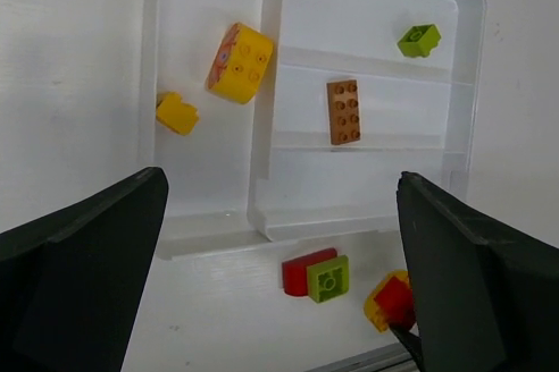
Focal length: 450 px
Q: the yellow lego at (242, 60) how wide
A: 4.4 cm
Q: Give the 3D distance separating the yellow lego at (242, 60) and the small red plastic brick at (292, 268).
A: 21.4 cm
